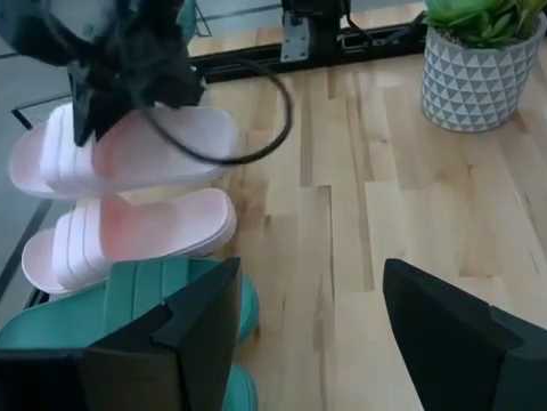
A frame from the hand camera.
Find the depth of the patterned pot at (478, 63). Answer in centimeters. Looks like 45.0 centimeters.
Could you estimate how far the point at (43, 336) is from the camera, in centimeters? 38.0 centimeters from the camera.
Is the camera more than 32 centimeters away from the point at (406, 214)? yes
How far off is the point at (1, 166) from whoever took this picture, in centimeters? Depth: 220.5 centimeters.
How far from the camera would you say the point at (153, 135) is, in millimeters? Somewhere near 361 millimeters.
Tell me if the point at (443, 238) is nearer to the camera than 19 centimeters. no
